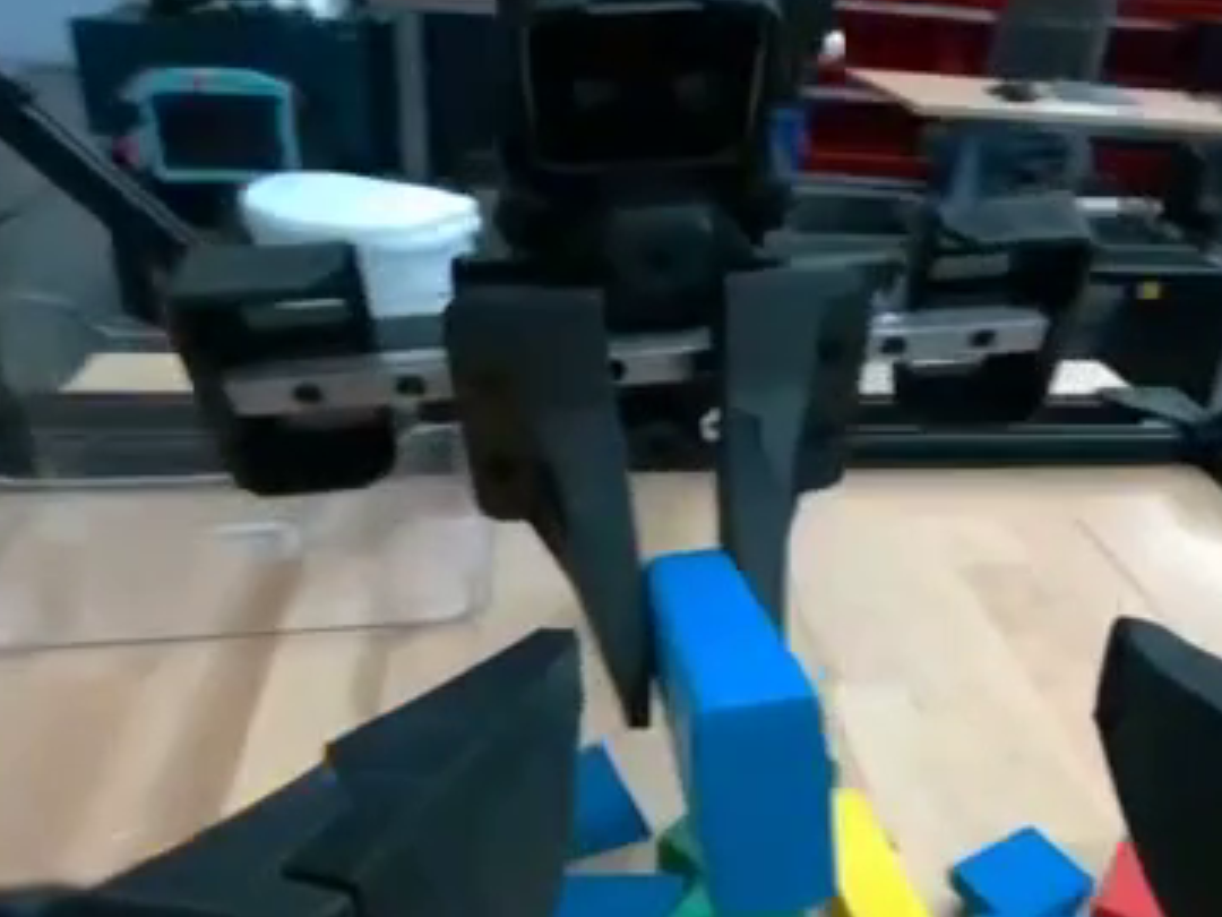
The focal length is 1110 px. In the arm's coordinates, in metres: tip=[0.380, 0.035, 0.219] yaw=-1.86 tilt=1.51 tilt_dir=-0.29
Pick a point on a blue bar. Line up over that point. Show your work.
Blue bar: pixel (738, 697)
Spot straight below the gripper: (837, 883)
Gap right in the image ≈ -0.012 m
Gap up in the image ≈ 0.010 m
Image right, in the arm's axes = (cos(yaw), sin(yaw)) = (cos(-1.86), sin(-1.86)) = (-0.285, -0.958)
Image up, in the arm's axes = (-sin(yaw), cos(yaw)) = (0.958, -0.285)
Move = gap right · image right + gap up · image up = -0.012 · (-0.285, -0.958) + 0.010 · (0.958, -0.285) = (0.013, 0.009) m
Goal = tip + move = (0.380, 0.035) + (0.013, 0.009) = (0.393, 0.044) m
Distance to move = √(0.013² + 0.009²) = 0.016 m
Lined up before the move (within 0.02 m)? 0.016 < 0.02, so yes
